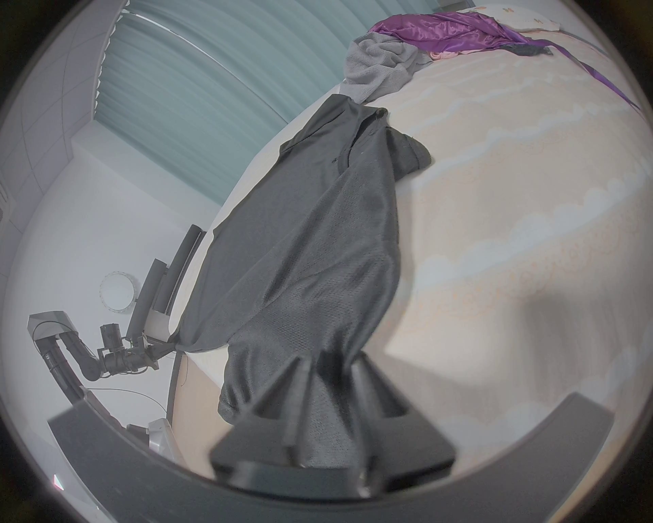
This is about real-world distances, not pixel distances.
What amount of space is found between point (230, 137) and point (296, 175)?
6.138 feet

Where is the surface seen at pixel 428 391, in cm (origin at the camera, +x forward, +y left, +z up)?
(6.0, -4.5, -5.7)

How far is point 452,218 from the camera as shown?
88mm

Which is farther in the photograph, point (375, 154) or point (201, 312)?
point (201, 312)

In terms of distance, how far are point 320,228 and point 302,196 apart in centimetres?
7.8

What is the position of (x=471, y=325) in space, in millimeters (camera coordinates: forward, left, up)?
(62, -64, -28)

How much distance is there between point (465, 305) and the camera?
6.7cm

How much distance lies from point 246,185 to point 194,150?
5.887ft

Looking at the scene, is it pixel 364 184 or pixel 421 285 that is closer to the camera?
pixel 421 285

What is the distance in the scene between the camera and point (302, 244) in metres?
0.179

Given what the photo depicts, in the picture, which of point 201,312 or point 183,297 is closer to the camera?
point 201,312

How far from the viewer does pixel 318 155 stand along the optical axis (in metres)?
0.254

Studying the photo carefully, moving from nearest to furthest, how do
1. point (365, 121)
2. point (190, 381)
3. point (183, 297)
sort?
point (365, 121), point (183, 297), point (190, 381)

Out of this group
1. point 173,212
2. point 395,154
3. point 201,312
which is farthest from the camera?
point 173,212

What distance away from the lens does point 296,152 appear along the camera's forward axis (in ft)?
1.096

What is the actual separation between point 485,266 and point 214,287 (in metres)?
0.396

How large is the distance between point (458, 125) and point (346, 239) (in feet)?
0.484

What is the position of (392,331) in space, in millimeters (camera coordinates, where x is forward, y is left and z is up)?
(85, -35, -36)

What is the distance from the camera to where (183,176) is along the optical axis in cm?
186.3

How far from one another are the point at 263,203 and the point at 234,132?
177.8 centimetres

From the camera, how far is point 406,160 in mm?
120

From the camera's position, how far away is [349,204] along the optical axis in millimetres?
154

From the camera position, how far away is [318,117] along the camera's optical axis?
0.293 meters
